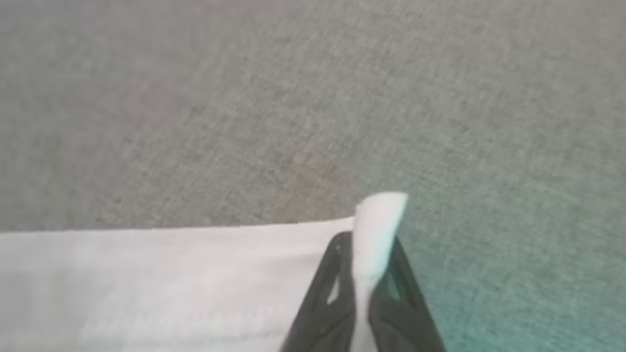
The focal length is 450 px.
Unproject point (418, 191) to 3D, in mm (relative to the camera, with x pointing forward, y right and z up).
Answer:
(108, 26, -4)

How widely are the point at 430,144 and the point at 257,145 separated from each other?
4.5 centimetres

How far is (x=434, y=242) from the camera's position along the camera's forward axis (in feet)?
0.332

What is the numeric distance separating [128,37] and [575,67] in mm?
130

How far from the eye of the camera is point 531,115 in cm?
11.6

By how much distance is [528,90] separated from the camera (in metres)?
0.120

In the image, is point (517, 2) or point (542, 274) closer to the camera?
point (542, 274)

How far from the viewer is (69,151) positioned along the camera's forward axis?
0.406 ft

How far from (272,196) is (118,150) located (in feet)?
0.142

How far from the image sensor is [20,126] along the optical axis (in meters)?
0.129

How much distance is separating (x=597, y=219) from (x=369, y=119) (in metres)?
0.061

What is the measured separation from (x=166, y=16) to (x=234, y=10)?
2.1 cm

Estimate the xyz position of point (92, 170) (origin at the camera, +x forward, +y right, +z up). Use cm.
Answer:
(12.1, -5.6, 0.1)

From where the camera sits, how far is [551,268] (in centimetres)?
9.6

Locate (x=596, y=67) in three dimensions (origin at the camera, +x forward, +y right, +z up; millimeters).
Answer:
(123, 81, 31)

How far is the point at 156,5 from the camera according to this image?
5.77 inches

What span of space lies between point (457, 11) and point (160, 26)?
9.0 centimetres

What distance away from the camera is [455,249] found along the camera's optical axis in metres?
0.100

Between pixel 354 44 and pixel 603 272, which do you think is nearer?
pixel 603 272

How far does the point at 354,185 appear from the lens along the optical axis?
110 mm

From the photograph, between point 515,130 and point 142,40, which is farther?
point 142,40
